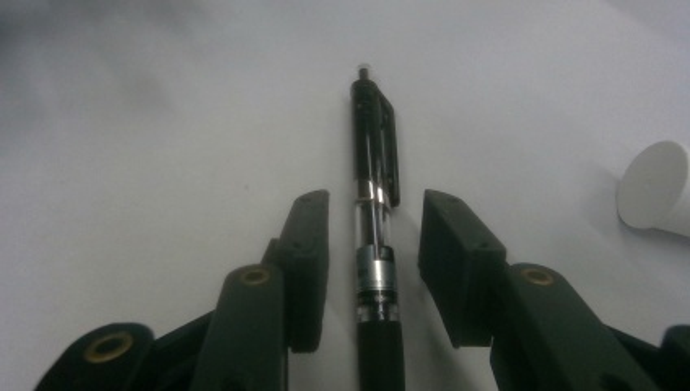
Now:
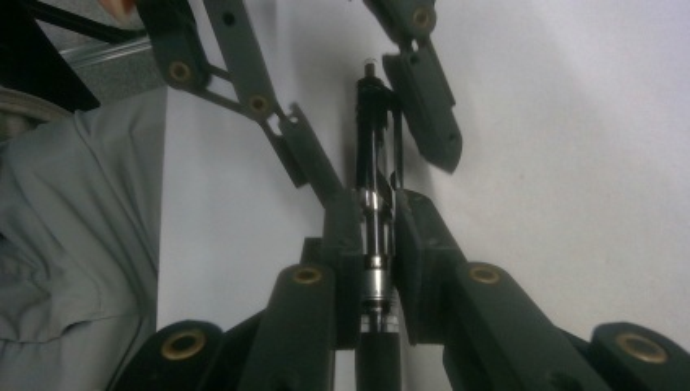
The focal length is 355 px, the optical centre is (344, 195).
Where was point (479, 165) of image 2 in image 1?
[203, 187]
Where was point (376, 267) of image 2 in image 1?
moved
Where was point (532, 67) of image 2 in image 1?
[250, 74]
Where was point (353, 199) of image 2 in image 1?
on the gripper
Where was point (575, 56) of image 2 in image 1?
[288, 55]
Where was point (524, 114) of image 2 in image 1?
[246, 122]
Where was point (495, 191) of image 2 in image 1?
[223, 210]
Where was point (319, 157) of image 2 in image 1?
moved
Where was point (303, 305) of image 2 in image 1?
on the gripper
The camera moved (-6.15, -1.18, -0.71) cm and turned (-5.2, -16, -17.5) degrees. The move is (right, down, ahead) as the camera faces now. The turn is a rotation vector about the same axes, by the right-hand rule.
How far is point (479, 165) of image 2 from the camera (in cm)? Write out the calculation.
In image 1: (203, 187)
Lens distortion: small
With the camera's turn undone = (203, 187) rotated by (5.2, 16, 17.5) degrees = (320, 131)
Disparity in x = 320 - 479 = -159 px
Pixels from centre = 320 - 344 = -24 px
Depth = (focal length * move right - pixels from centre * move ahead) / disparity = (355 * (-6.15) - (-24) * (-0.71)) / (-159) = (-2183.25 - 17.04) / (-159) = -2200.29 / (-159) = 13.8 cm
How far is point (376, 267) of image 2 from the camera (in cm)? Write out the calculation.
In image 1: it moved, so can't triangulate
Depth: about 8.3 cm
